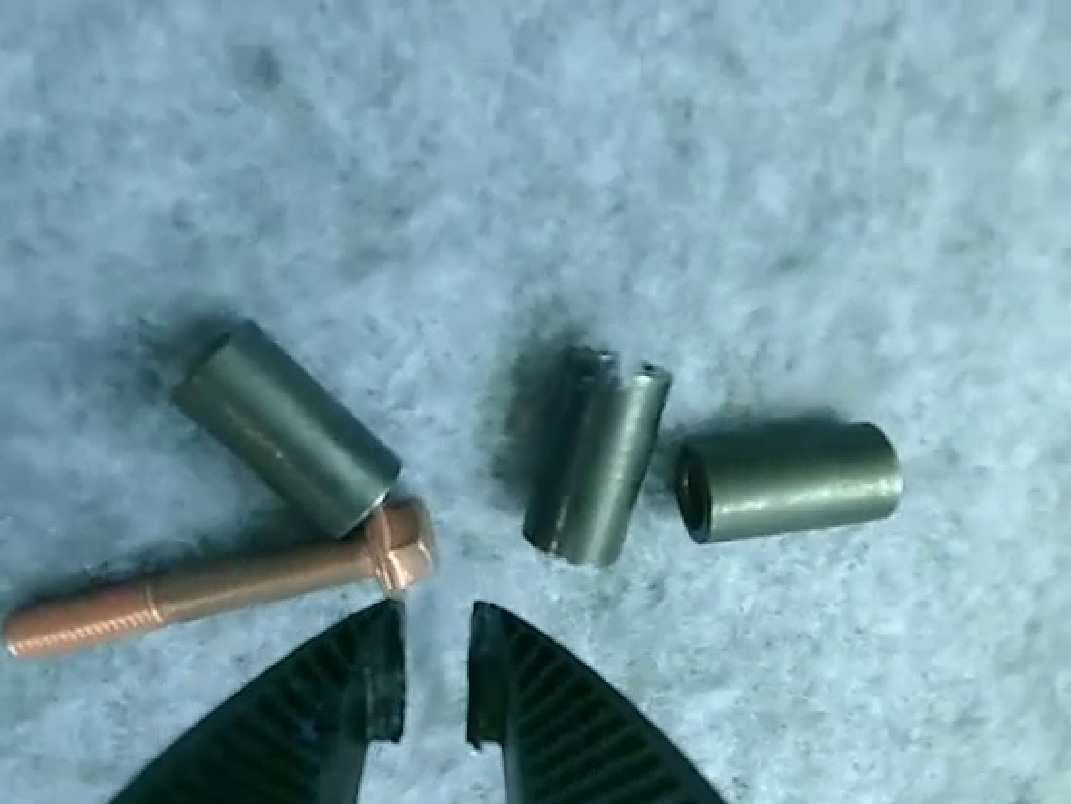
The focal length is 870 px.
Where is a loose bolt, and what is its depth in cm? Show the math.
Location: (219, 582)
Edges: (13, 654), (431, 533)
Apparent size = √((431 - 13)² + (654 - 533)²) = 435 px
True size ≈ 7.4 cm
Depth = focal length × true size / apparent size = 870 × 7.4 / 435 = 14.8 cm
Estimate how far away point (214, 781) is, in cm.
9.1
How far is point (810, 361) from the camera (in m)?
0.156
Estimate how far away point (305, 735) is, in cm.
10.1
